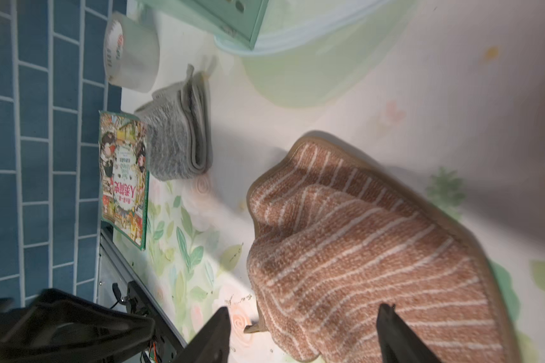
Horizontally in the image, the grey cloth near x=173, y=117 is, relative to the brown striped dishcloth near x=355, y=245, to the left.
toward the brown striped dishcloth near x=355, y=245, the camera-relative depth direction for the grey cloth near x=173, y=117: closer
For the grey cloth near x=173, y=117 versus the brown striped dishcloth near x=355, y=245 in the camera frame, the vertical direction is up.
